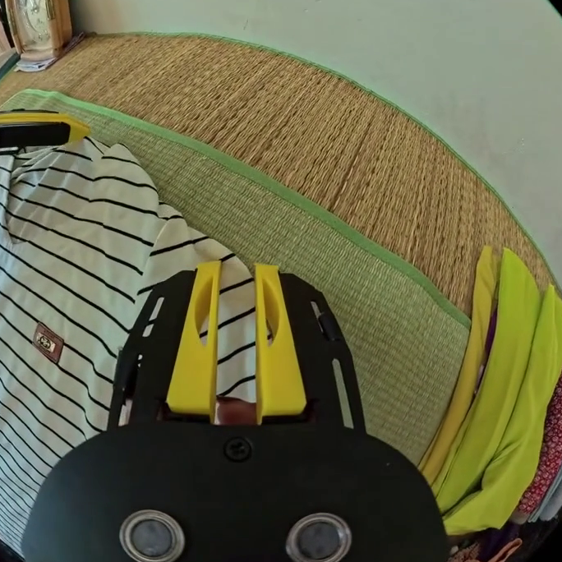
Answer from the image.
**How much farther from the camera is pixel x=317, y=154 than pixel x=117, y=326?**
8.5 cm

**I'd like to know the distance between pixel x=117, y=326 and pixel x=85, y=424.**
10.8 cm

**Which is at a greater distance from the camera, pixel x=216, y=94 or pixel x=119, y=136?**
Pixel x=216, y=94

